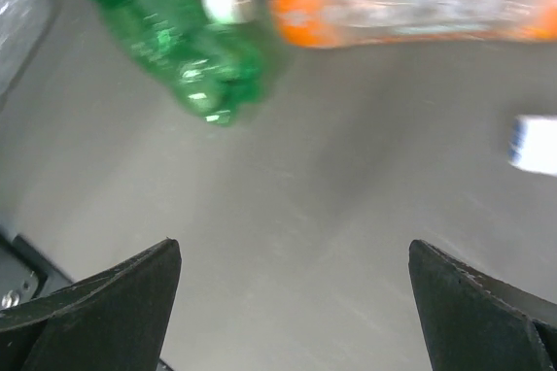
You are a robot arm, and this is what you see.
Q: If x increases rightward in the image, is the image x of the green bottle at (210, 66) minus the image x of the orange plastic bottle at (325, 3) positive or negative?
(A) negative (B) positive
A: A
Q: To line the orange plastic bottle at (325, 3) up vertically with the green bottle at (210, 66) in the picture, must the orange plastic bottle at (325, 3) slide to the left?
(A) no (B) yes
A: B
